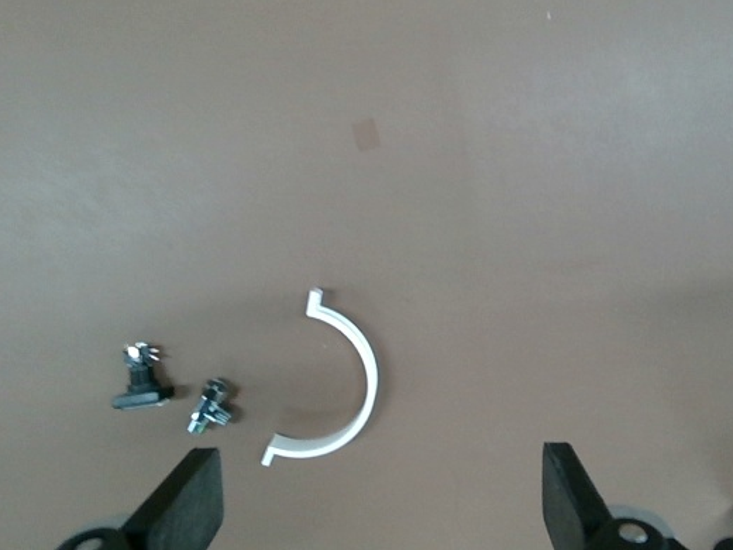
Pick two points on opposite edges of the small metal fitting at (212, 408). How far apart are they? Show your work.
Physical size ≈ 3.7 cm
Opposite edges: (199, 402), (231, 417)
Size in the image = sqrt((231 - 199)^2 + (417 - 402)^2) = 35 px
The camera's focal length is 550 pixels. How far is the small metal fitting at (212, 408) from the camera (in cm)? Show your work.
Depth = focal length * physical size / size in the image = 550 * 3.7 / 35 = 58.1 cm
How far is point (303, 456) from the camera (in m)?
0.576
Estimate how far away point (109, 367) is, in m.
0.584
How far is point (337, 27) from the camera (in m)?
0.543
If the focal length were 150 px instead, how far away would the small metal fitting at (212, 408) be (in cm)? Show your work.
Depth = focal length * physical size / size in the image = 150 * 3.7 / 35 = 15.9 cm
